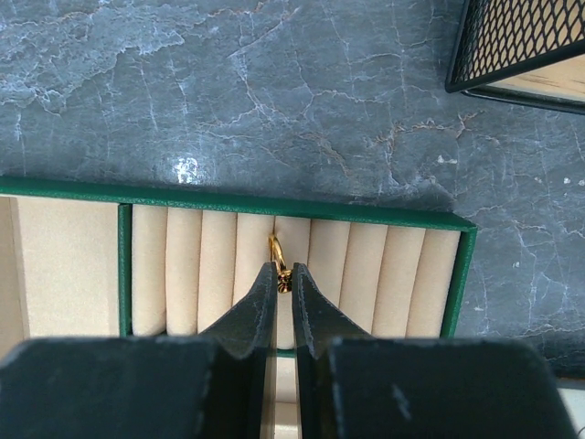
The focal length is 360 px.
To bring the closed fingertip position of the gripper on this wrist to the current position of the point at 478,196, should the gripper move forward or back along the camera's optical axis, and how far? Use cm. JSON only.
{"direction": "forward", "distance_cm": 1.9}

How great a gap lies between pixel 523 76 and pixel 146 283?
0.590 feet

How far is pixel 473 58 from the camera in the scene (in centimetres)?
13.5

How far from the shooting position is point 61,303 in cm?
17.7

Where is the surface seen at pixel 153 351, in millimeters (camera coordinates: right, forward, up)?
(-13, 33, -12)

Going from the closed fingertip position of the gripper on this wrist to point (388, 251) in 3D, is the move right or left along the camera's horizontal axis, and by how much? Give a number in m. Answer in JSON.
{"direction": "right", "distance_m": 0.045}

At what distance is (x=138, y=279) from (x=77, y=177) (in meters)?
0.057

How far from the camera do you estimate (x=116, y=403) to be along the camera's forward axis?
30 millimetres

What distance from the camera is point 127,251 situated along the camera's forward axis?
0.509 feet

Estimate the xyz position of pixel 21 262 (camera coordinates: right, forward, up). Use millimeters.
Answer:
(-131, 171, -20)

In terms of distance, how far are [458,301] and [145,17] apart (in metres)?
0.185

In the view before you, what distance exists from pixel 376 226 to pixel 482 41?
8.0 cm

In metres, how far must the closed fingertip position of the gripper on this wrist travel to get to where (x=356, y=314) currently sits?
0.044

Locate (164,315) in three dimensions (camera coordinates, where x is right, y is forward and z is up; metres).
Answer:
(-0.058, 0.164, -0.044)

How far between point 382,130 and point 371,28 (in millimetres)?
43

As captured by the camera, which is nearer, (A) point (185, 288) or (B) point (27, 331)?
(A) point (185, 288)

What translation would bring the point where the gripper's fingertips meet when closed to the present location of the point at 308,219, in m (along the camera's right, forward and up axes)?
(0.009, 0.003, 0.021)

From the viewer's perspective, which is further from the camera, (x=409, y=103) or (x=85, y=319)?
(x=85, y=319)

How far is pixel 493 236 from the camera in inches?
6.77

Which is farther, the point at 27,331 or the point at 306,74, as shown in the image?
the point at 27,331

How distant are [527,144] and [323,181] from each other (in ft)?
0.312

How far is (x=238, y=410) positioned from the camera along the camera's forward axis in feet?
0.152

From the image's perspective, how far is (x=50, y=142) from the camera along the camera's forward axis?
16.3 cm

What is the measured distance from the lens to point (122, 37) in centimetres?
15.2

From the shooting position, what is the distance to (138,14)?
0.150 metres
